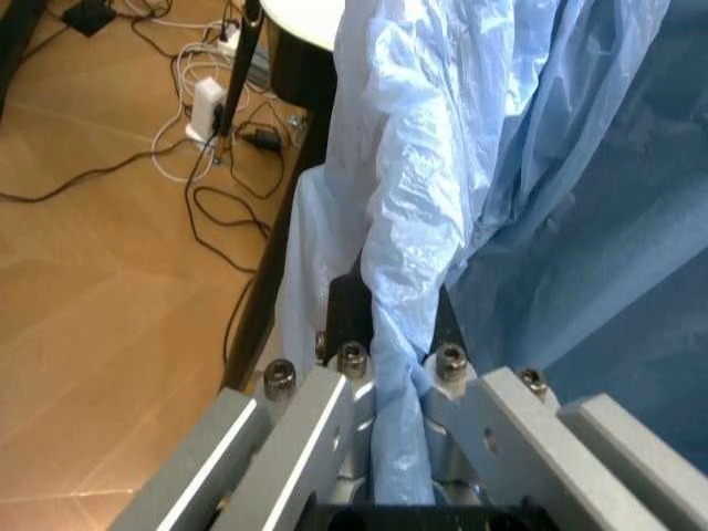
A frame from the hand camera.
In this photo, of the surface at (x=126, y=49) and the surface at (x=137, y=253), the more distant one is the surface at (x=126, y=49).
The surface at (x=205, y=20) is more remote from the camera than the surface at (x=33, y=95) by 52.7 centimeters.
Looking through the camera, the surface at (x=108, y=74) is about 116.0 centimeters away.
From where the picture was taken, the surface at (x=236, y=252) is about 104.7 centimeters away.
